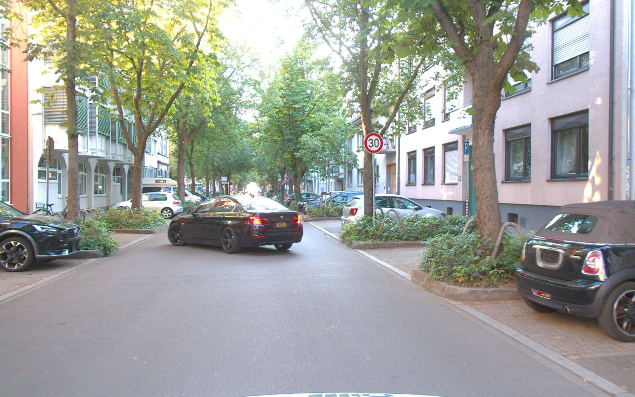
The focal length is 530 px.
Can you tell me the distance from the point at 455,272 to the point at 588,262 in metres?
2.80

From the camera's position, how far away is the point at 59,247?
10.8 m

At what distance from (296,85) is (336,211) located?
13.7 meters

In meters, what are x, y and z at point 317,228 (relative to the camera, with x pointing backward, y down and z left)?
(-23.63, 1.39, 0.20)

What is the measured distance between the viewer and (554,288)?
6.20 meters

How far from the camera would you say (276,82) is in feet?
111

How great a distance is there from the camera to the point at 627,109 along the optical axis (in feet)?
44.9

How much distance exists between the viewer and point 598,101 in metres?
14.9

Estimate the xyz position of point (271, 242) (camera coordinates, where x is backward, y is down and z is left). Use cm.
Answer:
(-1300, 109, 125)

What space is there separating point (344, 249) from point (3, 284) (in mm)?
8226

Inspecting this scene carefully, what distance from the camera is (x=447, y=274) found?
8.50m

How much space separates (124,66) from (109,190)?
22.0m

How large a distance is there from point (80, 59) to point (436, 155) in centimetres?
1893

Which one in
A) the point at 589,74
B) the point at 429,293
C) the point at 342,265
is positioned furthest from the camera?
the point at 589,74

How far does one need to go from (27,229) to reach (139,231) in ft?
30.8

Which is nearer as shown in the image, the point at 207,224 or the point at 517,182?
the point at 207,224

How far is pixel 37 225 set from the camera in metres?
10.9

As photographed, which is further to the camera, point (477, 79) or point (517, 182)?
point (517, 182)

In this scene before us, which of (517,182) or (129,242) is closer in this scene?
(129,242)

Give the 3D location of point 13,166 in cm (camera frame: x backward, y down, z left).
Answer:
(-2368, -121, 1370)

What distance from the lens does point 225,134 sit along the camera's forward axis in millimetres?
44085

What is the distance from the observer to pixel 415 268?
9.85 meters

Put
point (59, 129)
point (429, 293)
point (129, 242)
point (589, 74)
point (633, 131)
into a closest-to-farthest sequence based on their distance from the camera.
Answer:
point (429, 293) < point (633, 131) < point (589, 74) < point (129, 242) < point (59, 129)
